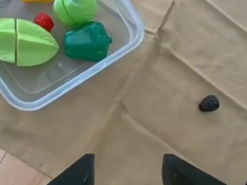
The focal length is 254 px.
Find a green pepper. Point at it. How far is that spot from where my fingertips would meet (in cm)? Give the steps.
Where the fingertips would meet: pixel (133, 167), depth ~ 11.0 cm
Green pepper: pixel (86, 40), depth ~ 29.3 cm
Forward = object depth - fingertip depth = 29.3 - 11.0 = 18.3 cm
Right of the fingertips ~ -3.8 cm
Down from the fingertips ~ -11.5 cm
Straight-line distance = sqrt(forward**2 + right**2 + down**2) = sqrt(18.3**2 + (-3.8)**2 + (-11.5)**2) = 21.9 cm
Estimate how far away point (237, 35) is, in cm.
40.3
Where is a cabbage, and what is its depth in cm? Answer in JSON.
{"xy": [75, 3], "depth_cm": 28.7}
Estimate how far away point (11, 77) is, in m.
0.30
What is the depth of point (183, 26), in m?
0.38
